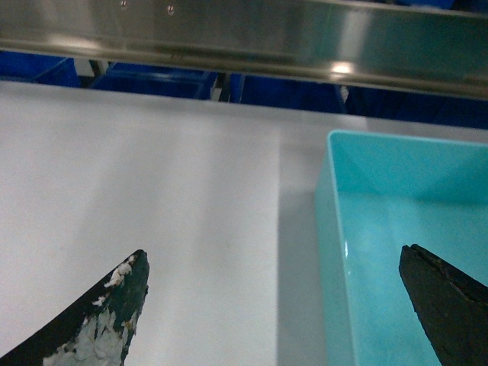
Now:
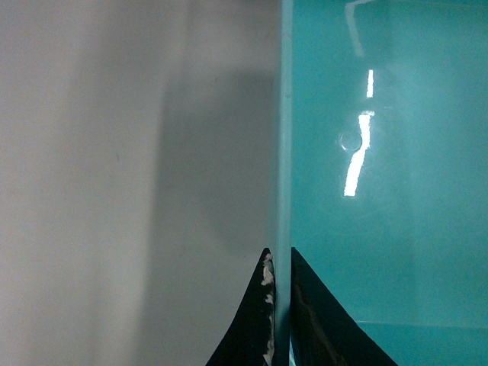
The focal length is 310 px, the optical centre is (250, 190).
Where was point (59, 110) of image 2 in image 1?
[196, 215]
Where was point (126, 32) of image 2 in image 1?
[234, 163]
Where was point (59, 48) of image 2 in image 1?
[192, 176]
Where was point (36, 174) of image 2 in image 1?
[185, 259]
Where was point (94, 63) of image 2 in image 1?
[215, 184]
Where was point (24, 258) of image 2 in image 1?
[181, 320]
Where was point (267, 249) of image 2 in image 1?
on the gripper
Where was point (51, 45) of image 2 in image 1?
[187, 174]
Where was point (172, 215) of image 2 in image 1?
[283, 286]
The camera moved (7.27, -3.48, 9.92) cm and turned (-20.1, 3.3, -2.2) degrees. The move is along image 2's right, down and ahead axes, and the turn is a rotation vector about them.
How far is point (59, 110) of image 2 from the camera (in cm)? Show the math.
Same point in image 1: (196, 215)
Lens distortion: small
Without the rotation = (196, 215) rotated by (20.1, -3.3, 2.2) degrees = (176, 101)
Parallax in x = 176 − 59 = 117 px
Pixels from centre = 176 − 250 = -74 px
Depth = (focal length × move right − pixels from centre × move ahead) ÷ parallax = (310 × 7.27 − (-74) × 9.92) ÷ 117 = (2253.7 − (-734.08)) ÷ 117 = 2987.78 ÷ 117 = 25.5 cm
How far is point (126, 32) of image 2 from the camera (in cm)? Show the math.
Same point in image 1: (234, 163)
Lens distortion: small
Without the rotation = (234, 163) rotated by (20.1, -3.3, 2.2) degrees = (217, 43)
Parallax in x = 217 − 126 = 91 px
Pixels from centre = 217 − 250 = -33 px
Depth = (focal length × move right − pixels from centre × move ahead) ÷ parallax = (310 × 7.27 − (-33) × 9.92) ÷ 91 = (2253.7 − (-327.36)) ÷ 91 = 2581.06 ÷ 91 = 28.4 cm
